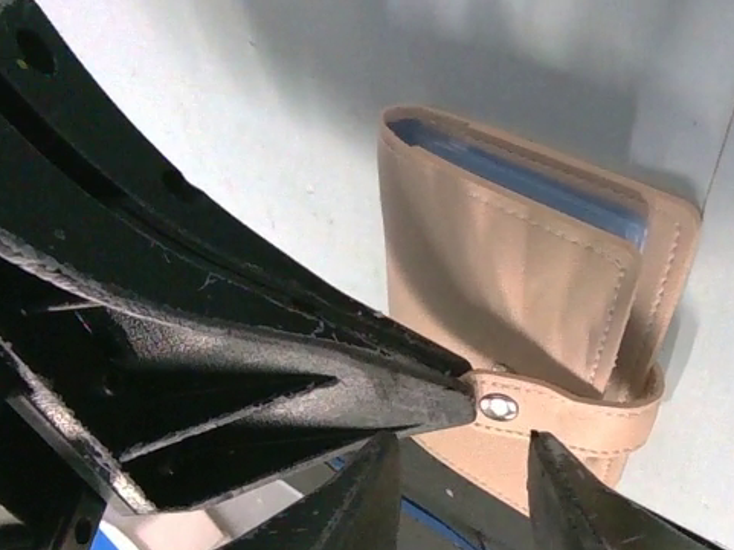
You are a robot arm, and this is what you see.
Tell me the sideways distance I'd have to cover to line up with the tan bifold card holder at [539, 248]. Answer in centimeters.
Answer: 1.7 cm right
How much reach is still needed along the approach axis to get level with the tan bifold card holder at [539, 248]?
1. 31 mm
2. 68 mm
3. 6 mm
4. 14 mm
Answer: 1
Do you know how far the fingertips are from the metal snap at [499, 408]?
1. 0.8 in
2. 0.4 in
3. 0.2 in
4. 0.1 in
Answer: 1
